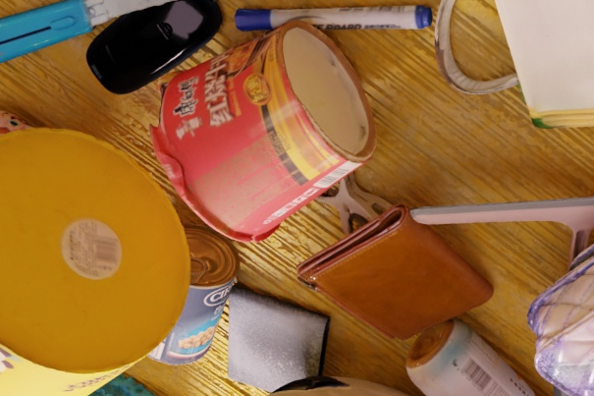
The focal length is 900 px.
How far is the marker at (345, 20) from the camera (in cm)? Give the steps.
Edges: (234, 20), (432, 16)
True size parallel to the image plane: about 14.0 cm
Size in pixels = sqrt((432 - 234)^2 + (20 - 16)^2) = 198 px
Depth = focal length * true size / size in pixels = 900 * 14.0 / 198 = 63.6 cm
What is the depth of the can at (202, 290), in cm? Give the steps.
Edges: (216, 233), (178, 365)
True size parallel to the image plane: about 12.2 cm
Size in pixels = sqrt((216 - 178)^2 + (365 - 233)^2) = 137 px
Depth = focal length * true size / size in pixels = 900 * 12.2 / 137 = 80.1 cm
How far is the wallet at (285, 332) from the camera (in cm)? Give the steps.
Edges: (270, 295), (270, 391)
True size parallel to the image plane: about 9.1 cm
Size in pixels = 391 - 295 = 96 px
Depth = focal length * true size / size in pixels = 900 * 9.1 / 96 = 85.3 cm
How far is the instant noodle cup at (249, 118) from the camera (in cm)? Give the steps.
Edges: (176, 192), (350, 62)
True size parallel to the image plane: about 15.4 cm
Size in pixels = sqrt((350 - 176)^2 + (192 - 62)^2) = 217 px
Depth = focal length * true size / size in pixels = 900 * 15.4 / 217 = 63.9 cm
